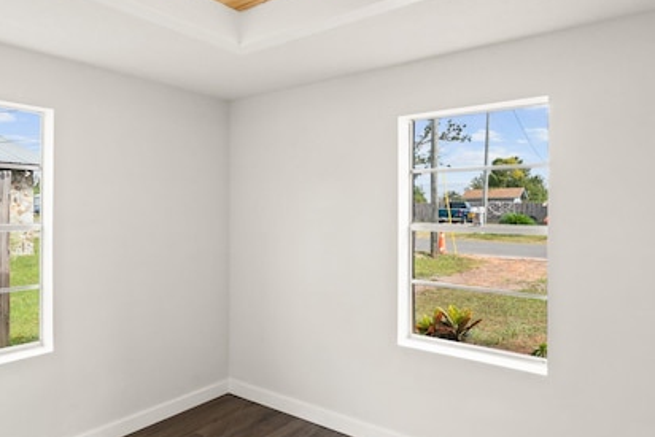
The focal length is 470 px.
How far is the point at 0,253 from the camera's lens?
2762 millimetres

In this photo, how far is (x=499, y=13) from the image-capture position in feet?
7.02

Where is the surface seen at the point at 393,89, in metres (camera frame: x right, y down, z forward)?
(0.42, -0.81, 2.94)

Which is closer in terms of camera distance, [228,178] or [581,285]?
[581,285]

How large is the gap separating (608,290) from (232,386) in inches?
113

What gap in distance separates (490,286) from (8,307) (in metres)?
2.80

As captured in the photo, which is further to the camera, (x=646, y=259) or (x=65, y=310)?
(x=65, y=310)

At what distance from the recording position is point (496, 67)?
2.54 meters

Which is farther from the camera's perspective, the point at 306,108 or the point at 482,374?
the point at 306,108

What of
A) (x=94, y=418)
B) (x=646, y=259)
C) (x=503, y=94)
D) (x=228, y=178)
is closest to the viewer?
(x=646, y=259)

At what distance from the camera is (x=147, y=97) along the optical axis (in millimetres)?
3285

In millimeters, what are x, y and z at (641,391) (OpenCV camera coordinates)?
(1445, 796, 2144)

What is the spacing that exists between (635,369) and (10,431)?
324 centimetres

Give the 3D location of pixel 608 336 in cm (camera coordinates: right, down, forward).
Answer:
(134, 56, 223)

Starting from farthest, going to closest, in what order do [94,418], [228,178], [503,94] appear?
[228,178]
[94,418]
[503,94]

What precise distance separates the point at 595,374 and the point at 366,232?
4.87 ft

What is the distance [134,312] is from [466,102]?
8.35ft

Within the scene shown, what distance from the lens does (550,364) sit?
2388 millimetres

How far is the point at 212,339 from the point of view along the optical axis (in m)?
3.80

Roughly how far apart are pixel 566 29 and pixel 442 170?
0.99 m

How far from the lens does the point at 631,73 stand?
7.08ft

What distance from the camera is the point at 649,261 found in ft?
6.98

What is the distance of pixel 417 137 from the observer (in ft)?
9.88
